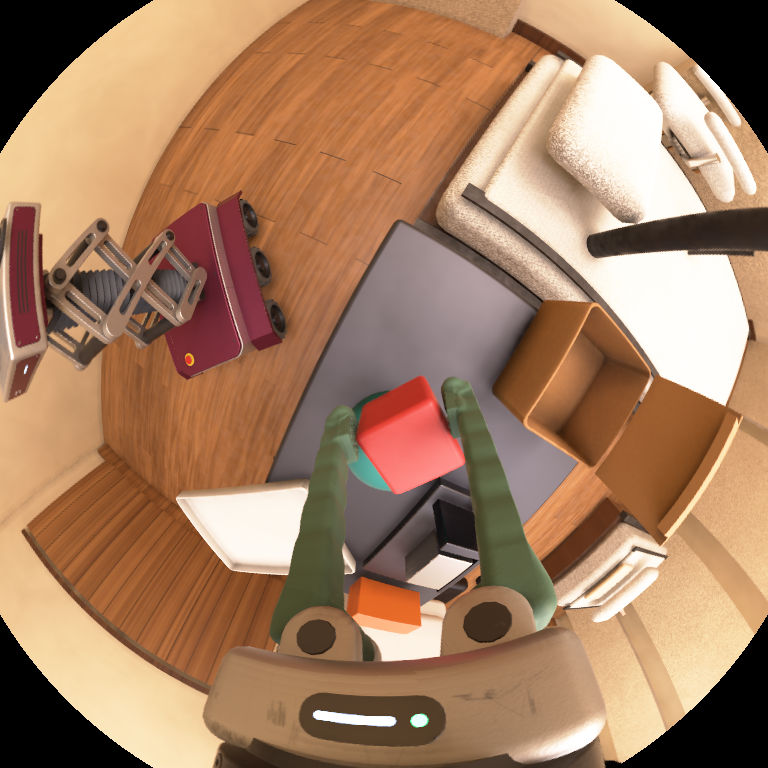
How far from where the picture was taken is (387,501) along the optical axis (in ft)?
1.14

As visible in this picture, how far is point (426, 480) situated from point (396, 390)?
0.204ft

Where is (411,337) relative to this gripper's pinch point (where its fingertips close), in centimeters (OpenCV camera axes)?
(1.9, -6.6, 10.8)

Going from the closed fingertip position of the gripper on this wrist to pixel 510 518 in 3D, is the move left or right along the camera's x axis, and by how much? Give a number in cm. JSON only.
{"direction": "right", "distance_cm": 2.3}

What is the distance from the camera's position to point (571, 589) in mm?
1111

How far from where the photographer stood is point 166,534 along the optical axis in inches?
46.67

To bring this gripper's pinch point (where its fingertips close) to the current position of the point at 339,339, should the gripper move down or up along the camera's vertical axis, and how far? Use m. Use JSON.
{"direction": "up", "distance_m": 0.065}

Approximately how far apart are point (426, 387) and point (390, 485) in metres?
0.06

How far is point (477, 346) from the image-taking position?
28.1 cm

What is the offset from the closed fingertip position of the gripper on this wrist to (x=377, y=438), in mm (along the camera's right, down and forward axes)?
(-14, 13, -27)

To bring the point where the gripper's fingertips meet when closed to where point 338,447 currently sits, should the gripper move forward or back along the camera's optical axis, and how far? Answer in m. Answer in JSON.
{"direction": "back", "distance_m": 0.041}

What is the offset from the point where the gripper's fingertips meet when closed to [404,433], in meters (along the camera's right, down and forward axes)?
(0.001, 0.010, -0.028)

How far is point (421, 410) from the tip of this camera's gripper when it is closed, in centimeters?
3.4

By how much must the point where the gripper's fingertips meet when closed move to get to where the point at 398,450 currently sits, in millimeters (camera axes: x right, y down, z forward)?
(-2, 20, -24)

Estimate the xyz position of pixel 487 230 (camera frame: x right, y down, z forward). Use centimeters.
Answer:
(26.0, -38.6, 56.9)

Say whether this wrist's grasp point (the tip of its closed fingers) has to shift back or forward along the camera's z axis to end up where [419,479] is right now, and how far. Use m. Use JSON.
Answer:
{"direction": "back", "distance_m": 0.018}

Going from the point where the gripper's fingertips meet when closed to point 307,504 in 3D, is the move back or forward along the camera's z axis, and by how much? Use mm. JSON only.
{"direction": "back", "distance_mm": 83}

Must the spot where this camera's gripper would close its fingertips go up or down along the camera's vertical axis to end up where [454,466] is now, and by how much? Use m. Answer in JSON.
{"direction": "down", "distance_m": 0.032}

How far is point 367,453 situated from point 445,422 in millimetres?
47

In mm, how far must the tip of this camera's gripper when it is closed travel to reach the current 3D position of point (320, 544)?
112
